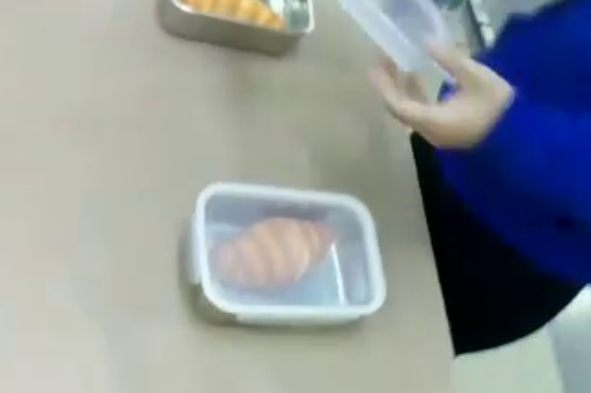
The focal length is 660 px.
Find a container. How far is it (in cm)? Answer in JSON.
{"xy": [260, 10], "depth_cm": 77.8}
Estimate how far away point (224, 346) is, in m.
0.620
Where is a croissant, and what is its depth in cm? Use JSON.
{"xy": [277, 251], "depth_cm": 64.4}
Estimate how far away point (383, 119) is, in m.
0.846
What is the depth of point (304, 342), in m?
0.663
